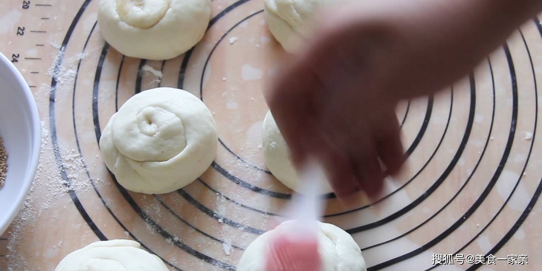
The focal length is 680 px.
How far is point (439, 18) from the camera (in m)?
0.370
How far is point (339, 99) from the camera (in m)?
0.372
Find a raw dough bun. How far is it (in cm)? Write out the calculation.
Location: (159, 140)
Opposite edges: (105, 163), (212, 119)
Apparent size = √((212 − 105)² + (163 − 119)²) = 116 px
Physical size ≈ 8.1 cm
Depth = focal length × physical size / apparent size = 680 × 8.1 / 116 = 47.5 cm
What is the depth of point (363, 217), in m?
0.487
